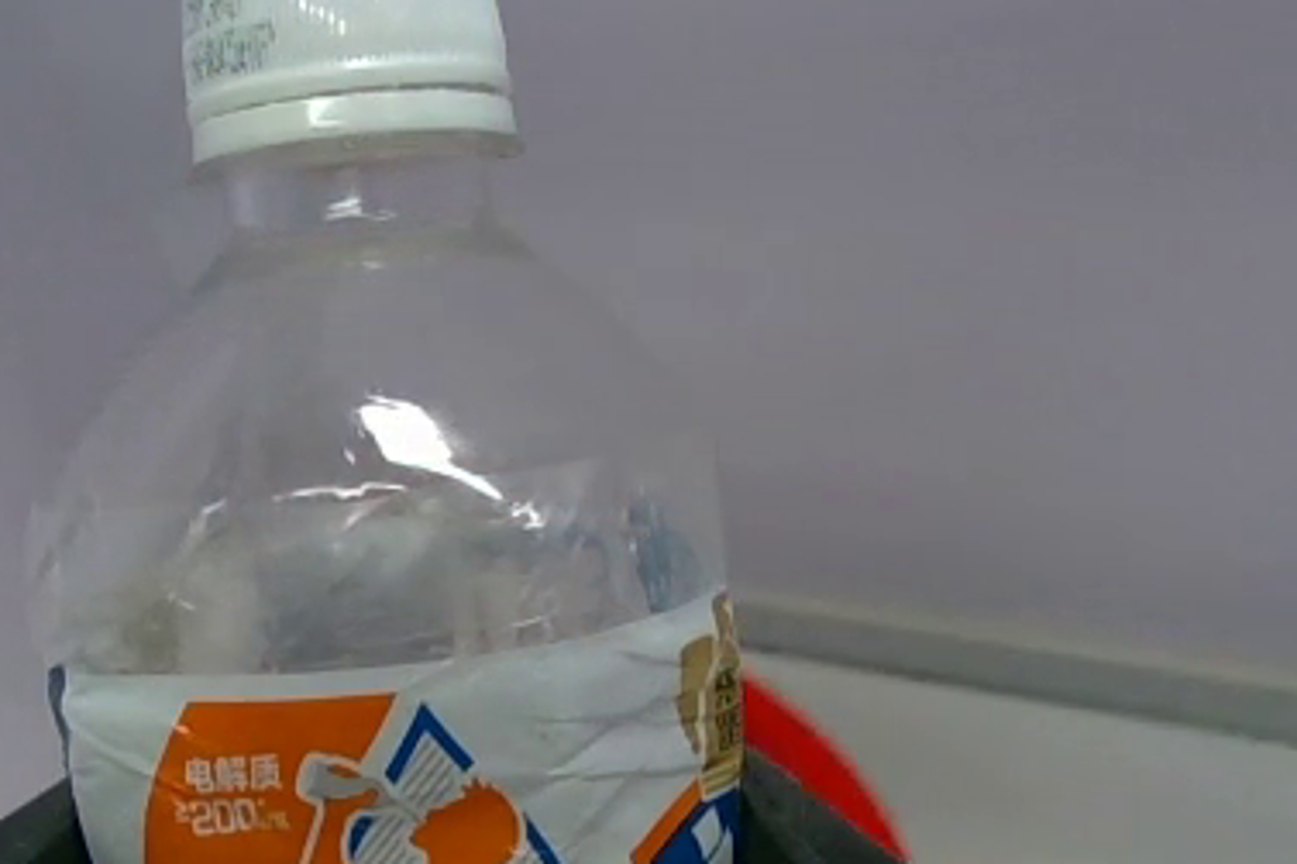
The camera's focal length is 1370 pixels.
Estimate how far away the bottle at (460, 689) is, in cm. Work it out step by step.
Real span ≈ 5.7 cm
Edges: (63, 729), (734, 662)
Span in the image = √((734 − 63)² + (729 − 662)²) = 674 px
Depth = focal length × real span ÷ span in the image = 1370 × 5.7 ÷ 674 = 11.6 cm
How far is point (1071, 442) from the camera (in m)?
0.524
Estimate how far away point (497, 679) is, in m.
0.108
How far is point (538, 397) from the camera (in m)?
0.117
